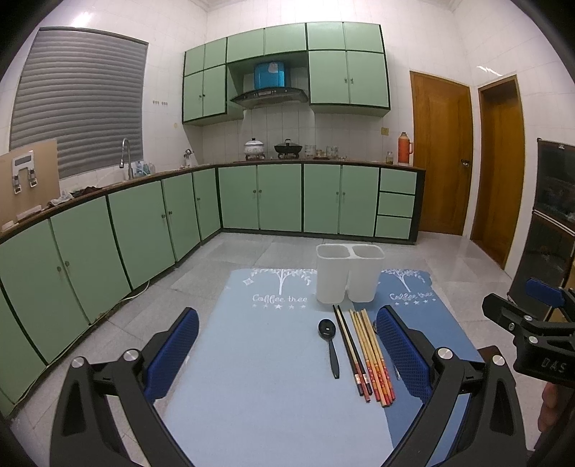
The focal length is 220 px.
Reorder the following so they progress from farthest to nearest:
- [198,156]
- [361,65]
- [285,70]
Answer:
[198,156], [285,70], [361,65]

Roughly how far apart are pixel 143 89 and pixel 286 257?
89.19 inches

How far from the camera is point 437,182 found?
215.0cm

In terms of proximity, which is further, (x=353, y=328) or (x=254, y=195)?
(x=254, y=195)

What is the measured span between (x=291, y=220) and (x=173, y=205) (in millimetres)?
1158

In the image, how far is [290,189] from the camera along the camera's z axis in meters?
2.113

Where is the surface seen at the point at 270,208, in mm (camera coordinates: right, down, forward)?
(-176, -369, 2243)

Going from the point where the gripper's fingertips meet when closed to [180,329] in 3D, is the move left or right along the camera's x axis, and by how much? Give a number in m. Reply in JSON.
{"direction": "left", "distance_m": 0.050}

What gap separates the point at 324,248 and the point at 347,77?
201.1 centimetres

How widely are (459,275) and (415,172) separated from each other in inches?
39.72

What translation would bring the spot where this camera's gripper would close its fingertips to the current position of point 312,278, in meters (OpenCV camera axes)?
(0.069, 0.058, 0.467)

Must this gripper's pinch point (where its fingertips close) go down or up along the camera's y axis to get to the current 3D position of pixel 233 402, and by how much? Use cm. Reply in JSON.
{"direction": "down", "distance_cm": 20.6}

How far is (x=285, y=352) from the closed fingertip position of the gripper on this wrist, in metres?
0.287

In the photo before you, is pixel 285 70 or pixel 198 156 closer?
pixel 285 70

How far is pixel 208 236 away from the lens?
7.396 ft

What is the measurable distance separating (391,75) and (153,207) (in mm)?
2797

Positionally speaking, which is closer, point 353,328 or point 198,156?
point 353,328

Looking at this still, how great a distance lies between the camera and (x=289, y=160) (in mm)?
2009

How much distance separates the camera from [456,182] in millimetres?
2068

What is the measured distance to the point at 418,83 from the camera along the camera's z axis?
172.8 centimetres

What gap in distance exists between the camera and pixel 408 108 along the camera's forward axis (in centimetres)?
190.8

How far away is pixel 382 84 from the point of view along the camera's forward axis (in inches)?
61.00

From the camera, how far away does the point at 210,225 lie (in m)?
2.210

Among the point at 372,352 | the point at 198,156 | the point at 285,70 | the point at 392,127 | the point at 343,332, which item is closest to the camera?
the point at 372,352

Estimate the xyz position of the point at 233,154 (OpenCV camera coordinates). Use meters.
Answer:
(-0.697, -1.167, 2.630)

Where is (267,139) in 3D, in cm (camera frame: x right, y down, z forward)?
(-24.9, -127.8, 246.6)

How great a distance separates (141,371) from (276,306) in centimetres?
44.6
